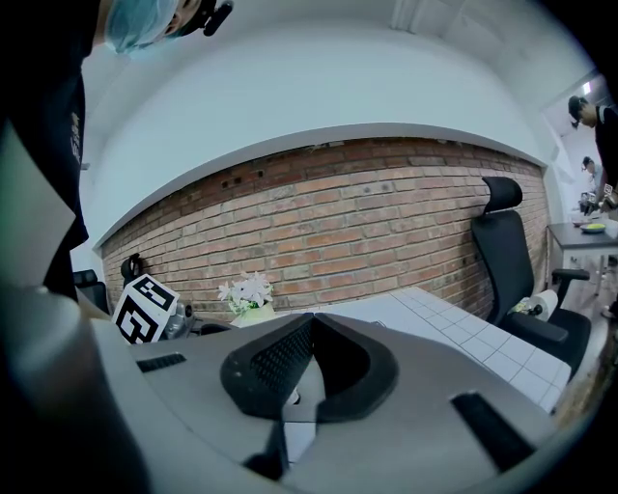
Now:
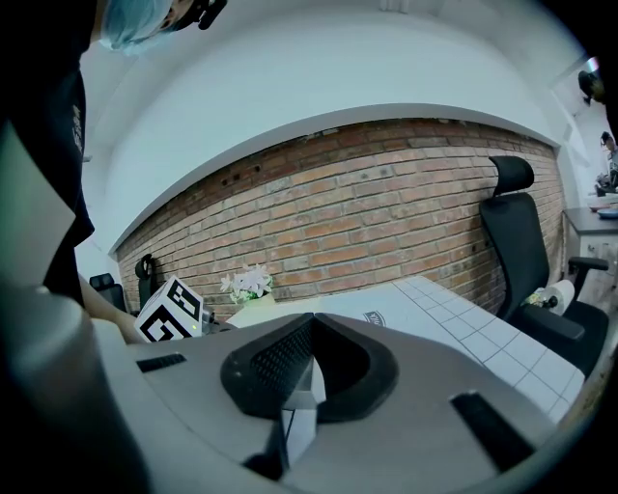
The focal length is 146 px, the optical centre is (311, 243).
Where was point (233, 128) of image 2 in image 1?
[240, 130]
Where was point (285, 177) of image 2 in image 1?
[289, 184]
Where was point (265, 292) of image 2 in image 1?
[265, 302]
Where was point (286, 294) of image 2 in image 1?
[284, 303]
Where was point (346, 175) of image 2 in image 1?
[349, 187]
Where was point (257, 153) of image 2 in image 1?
[261, 159]
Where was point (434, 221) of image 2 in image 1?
[429, 236]
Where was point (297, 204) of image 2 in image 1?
[301, 212]
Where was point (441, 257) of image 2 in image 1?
[435, 269]
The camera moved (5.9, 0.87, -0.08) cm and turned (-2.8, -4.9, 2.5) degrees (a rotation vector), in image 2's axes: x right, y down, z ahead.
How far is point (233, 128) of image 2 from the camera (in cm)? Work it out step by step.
Same point in image 1: (240, 130)
Lens distortion: too large to triangulate
Estimated depth ~ 48.2 cm
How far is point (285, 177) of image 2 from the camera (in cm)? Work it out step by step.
Same point in image 1: (289, 184)
Lens distortion: small
Without the rotation = (289, 184) rotated by (2.8, 4.9, -2.5) degrees = (299, 177)
Shift in x = 299 - 285 = 14 px
Pixels from centre = 299 - 311 = -12 px
Depth = (focal length * move right - pixels from centre * move ahead) / shift = (146 * 5.9 - (-12) * (-0.08)) / 14 = (861.4 - 0.96) / 14 = 860.44 / 14 = 61.5 cm
